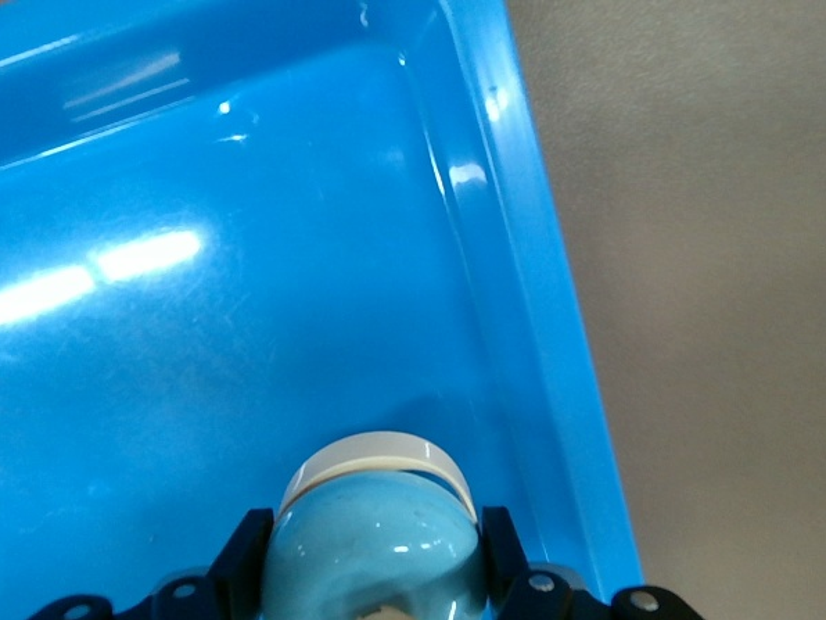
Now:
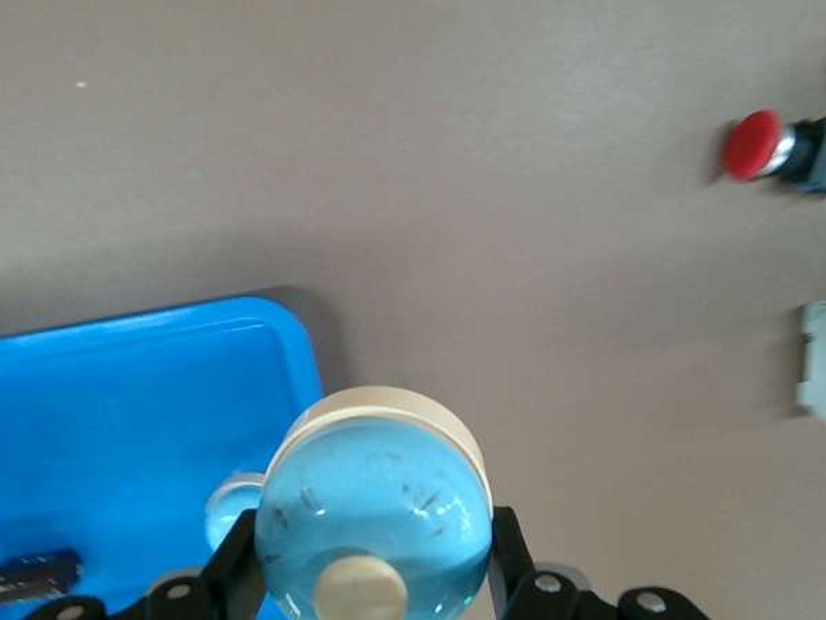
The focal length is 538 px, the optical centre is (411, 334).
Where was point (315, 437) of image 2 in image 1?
moved
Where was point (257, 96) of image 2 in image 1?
out of view
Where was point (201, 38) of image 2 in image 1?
out of view
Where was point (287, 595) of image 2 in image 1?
moved
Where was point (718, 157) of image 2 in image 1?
out of view
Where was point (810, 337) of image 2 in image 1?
out of view
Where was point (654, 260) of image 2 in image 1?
out of view
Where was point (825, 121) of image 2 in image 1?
out of view
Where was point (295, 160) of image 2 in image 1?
out of view
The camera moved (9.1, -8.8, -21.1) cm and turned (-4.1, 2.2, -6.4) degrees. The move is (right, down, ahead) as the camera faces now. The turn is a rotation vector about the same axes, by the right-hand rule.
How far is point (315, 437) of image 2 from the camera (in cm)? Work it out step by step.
Same point in image 1: it moved, so can't triangulate
Estimated depth ≈ 12.7 cm
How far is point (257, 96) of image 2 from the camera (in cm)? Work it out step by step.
Same point in image 1: out of view, so can't triangulate
Estimated depth ≈ 32.2 cm
